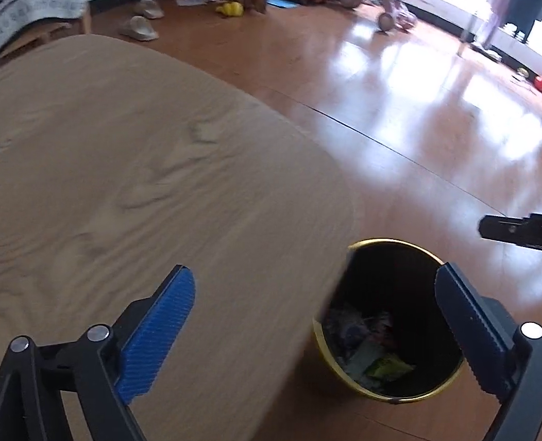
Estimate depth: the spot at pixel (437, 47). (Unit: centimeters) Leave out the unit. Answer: 188.7
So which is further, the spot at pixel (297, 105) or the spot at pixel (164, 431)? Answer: spot at pixel (297, 105)
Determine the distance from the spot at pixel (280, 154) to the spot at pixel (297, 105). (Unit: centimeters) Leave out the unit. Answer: 90.2
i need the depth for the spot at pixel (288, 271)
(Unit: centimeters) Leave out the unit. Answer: 19.7
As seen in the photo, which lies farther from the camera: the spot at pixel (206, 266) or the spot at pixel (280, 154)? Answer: spot at pixel (280, 154)
